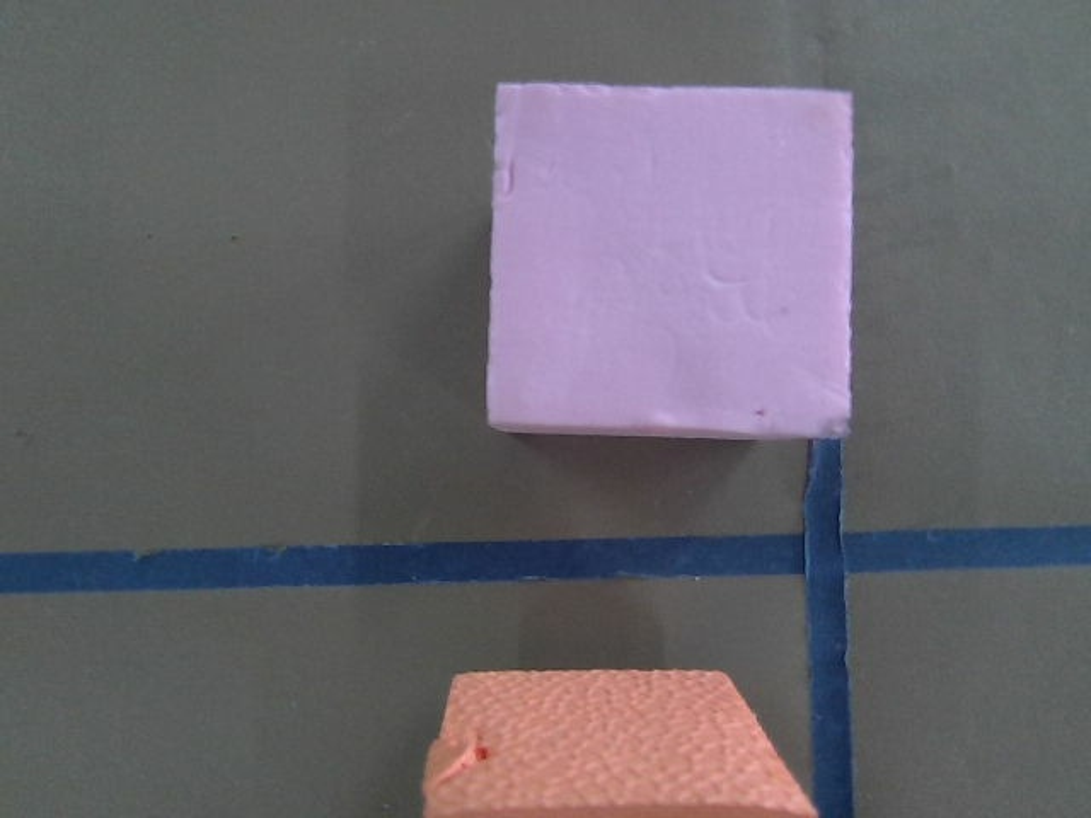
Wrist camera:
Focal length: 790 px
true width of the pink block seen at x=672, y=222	6.1 centimetres.
